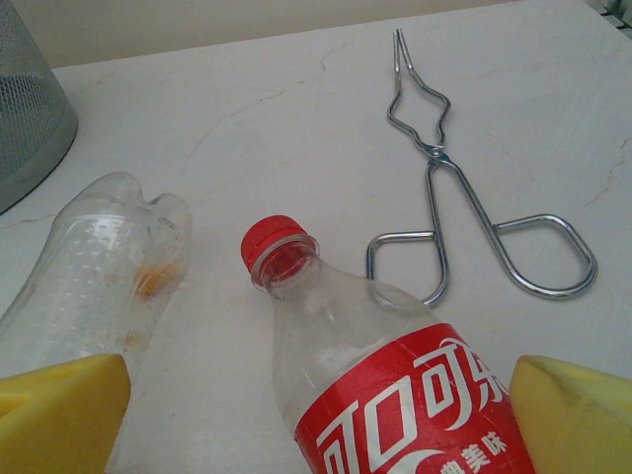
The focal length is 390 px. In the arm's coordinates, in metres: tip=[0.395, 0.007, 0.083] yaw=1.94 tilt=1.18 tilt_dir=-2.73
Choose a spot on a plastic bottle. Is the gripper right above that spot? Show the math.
Plastic bottle: at (331, 327)
Spot straight below the gripper: (325, 395)
Gap right in the image: about 0.001 m
Gap up in the image: about 0.023 m
Image right, in the arm's axes = (cos(yaw), sin(yaw)) = (cos(1.94), sin(1.94)) = (-0.361, 0.933)
Image up, in the arm's axes = (-sin(yaw), cos(yaw)) = (-0.933, -0.361)
Move = gap right * image right + gap up * image up = 0.001 * (-0.361, 0.933) + 0.023 * (-0.933, -0.361) = (-0.022, -0.007) m
New position = tip + move = (0.395, 0.007) + (-0.022, -0.007) = (0.373, 0.000) m
Length of the move = sqrt((-0.022)^2 + (-0.007)^2) = 0.023 m
Lined up (within 0.02 m)? 0.023 >= 0.02, so no
